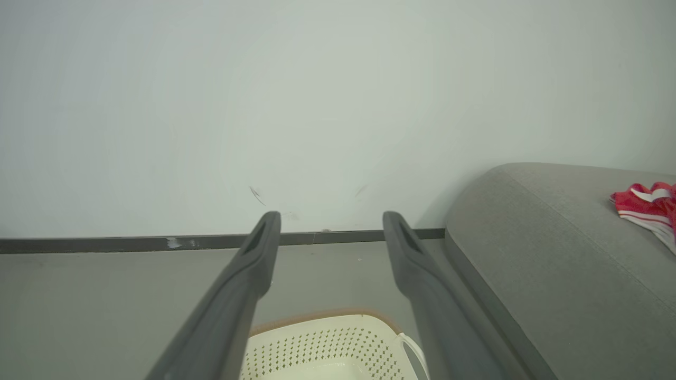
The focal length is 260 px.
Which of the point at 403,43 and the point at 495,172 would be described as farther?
the point at 495,172

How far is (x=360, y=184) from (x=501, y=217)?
31.0 cm

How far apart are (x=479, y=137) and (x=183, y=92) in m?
0.606

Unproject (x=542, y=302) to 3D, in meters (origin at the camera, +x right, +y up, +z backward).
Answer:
(0.373, -0.214, -0.455)

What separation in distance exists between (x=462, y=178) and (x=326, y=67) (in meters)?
0.452

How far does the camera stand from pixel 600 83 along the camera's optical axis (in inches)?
21.93

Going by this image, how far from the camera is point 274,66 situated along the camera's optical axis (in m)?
0.415

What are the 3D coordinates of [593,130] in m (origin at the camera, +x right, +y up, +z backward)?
(0.680, 0.143, -0.654)

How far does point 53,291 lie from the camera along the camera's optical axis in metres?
0.475

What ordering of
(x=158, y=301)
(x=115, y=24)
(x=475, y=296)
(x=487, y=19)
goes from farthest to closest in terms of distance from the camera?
(x=475, y=296) → (x=158, y=301) → (x=487, y=19) → (x=115, y=24)

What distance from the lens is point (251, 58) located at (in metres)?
0.400

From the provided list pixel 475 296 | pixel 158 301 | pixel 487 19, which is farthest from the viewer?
pixel 475 296

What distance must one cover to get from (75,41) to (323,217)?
545 millimetres

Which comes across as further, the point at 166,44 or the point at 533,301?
the point at 533,301

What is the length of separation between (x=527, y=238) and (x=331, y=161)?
0.413 metres

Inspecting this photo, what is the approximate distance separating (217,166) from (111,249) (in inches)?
13.22

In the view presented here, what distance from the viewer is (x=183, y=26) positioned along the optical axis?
355 mm

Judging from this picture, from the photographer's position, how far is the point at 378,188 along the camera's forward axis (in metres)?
0.632

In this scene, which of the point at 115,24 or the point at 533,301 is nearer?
the point at 115,24

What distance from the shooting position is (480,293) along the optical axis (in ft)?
2.026

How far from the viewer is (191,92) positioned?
412 millimetres

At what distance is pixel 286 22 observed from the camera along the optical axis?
1.245ft

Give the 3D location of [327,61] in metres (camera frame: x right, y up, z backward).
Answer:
(-0.016, 0.203, -0.426)
